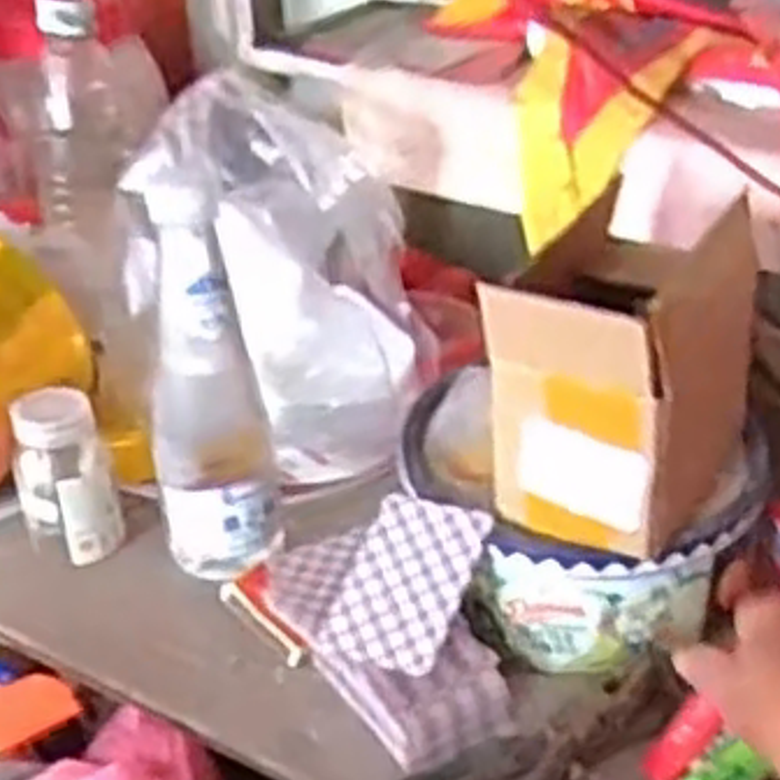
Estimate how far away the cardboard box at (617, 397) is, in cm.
64.2
